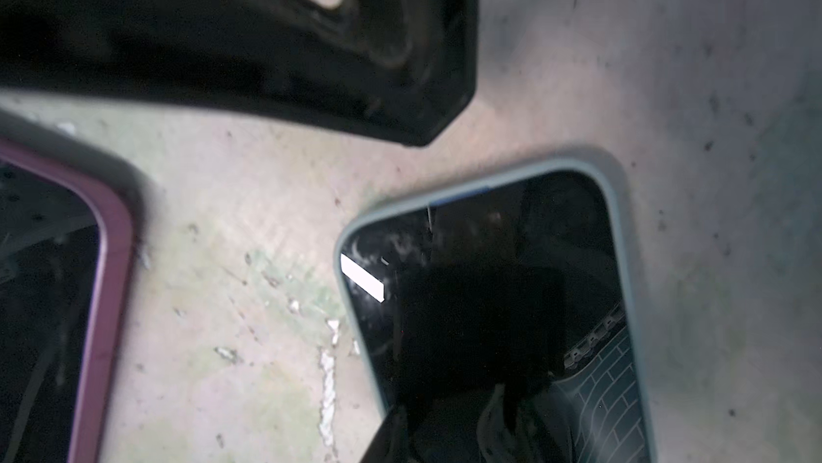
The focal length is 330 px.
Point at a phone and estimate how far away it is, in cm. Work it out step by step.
Pixel: (452, 262)
Opposite edges: (367, 365), (633, 330)
Span in pixels = √((633 − 367)² + (365 − 330)²) = 268 px
Physical span ≈ 8.1 cm
Distance = focal length × physical span ÷ span in pixels = 330 × 8.1 ÷ 268 = 10.0 cm
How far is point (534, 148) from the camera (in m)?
0.091
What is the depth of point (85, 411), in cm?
9.6
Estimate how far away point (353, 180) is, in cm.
9.2
